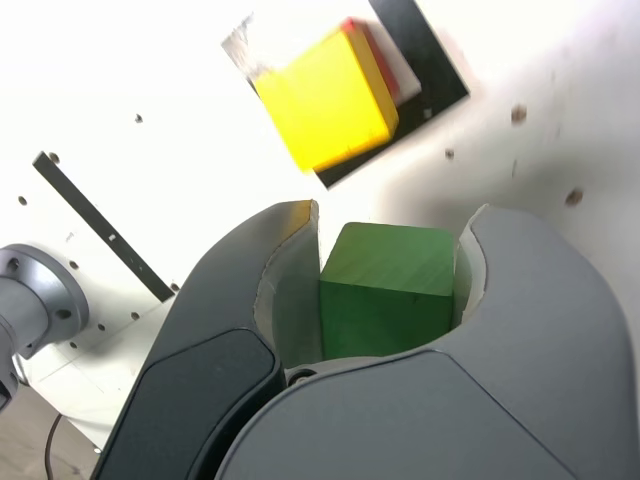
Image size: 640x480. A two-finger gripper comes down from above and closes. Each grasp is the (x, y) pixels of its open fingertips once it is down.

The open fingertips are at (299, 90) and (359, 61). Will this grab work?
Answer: No

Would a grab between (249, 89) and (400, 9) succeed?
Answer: Yes

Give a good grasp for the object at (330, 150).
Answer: [[276, 14], [391, 174]]

